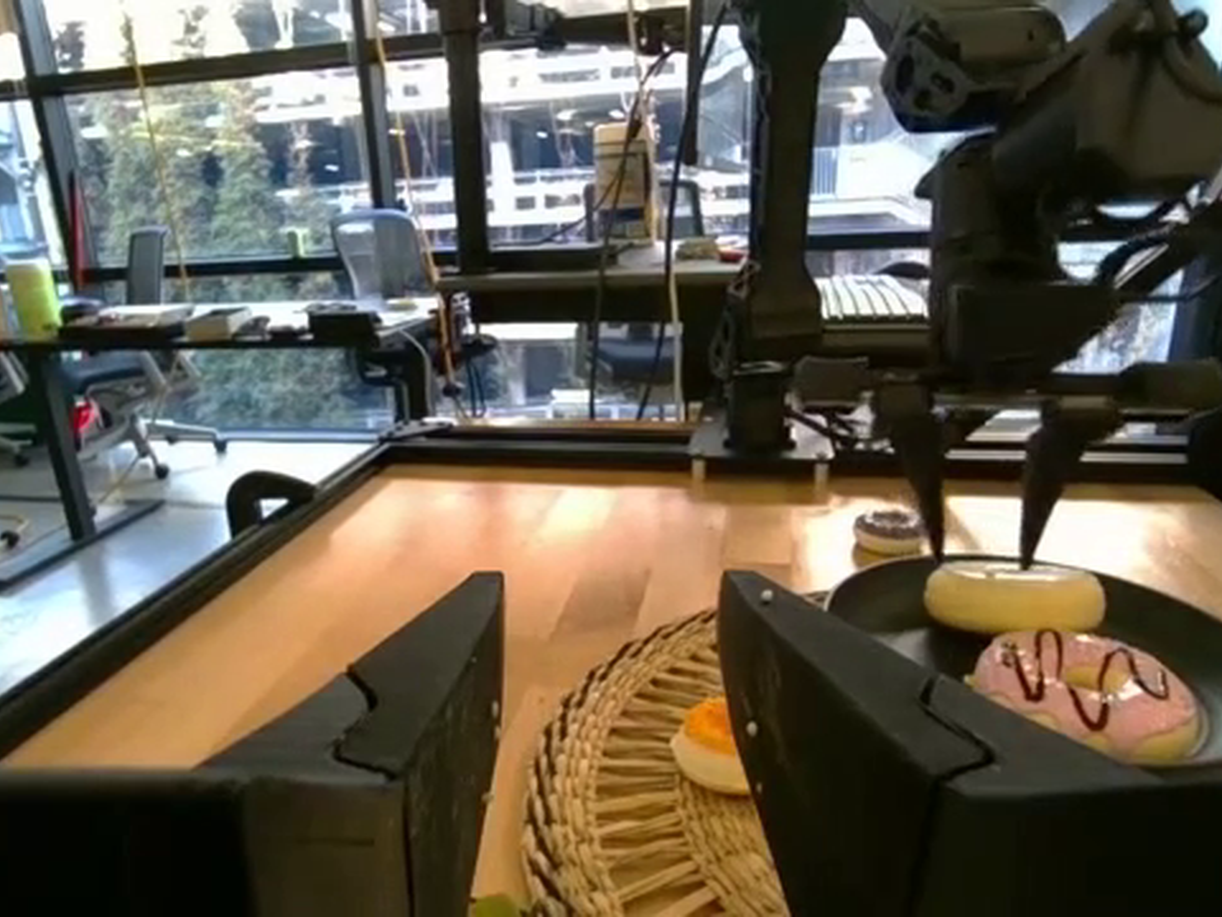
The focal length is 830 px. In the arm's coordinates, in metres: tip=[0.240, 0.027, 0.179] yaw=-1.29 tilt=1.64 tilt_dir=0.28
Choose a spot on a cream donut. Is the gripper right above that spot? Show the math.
Cream donut: pixel (1014, 599)
Going straight down, the gripper lands: below the image
Offset right in the image ≈ 0.227 m
Offset up in the image ≈ 0.289 m
Image right, in the arm's axes = (cos(yaw), sin(yaw)) = (cos(-1.29), sin(-1.29)) = (0.277, -0.961)
Image up, in the arm's axes = (-sin(yaw), cos(yaw)) = (0.961, 0.277)
Move = offset right · image right + offset up · image up = 0.227 · (0.277, -0.961) + 0.289 · (0.961, 0.277) = (0.341, -0.138) m
Goal = tip + move = (0.240, 0.027) + (0.341, -0.138) = (0.581, -0.111) m
Distance to move = √(0.341² + (-0.138)²) = 0.368 m
Lined up (within 0.02 m)? 0.368 ≥ 0.02, so no
